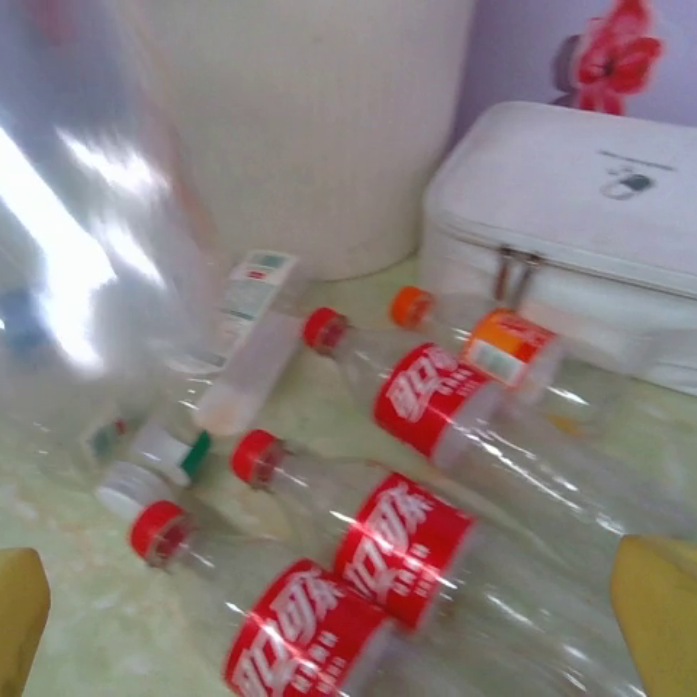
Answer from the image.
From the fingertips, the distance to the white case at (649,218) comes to 14.6 in.
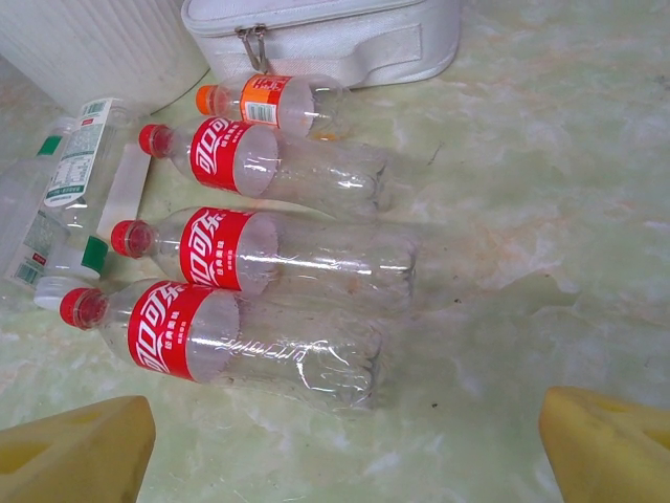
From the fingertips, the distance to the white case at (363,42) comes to 13.4 in.
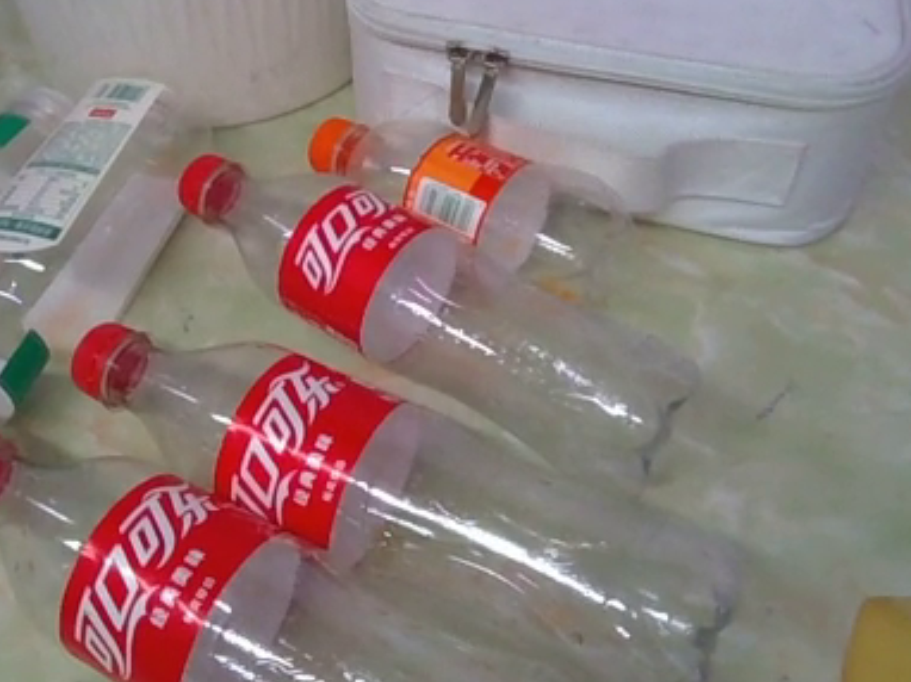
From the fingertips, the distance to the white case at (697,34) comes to 14.6 in.
